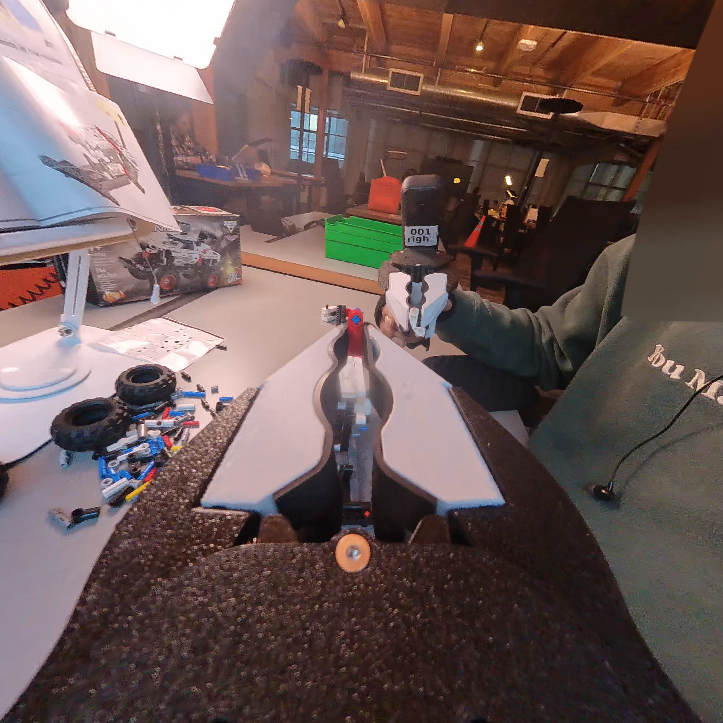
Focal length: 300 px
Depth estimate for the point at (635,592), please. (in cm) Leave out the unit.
22.1
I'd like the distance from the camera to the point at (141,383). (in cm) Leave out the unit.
32.1
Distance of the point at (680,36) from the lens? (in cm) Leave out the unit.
267.4
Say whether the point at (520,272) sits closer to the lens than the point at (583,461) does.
Nope
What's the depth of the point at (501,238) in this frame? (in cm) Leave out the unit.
471.0
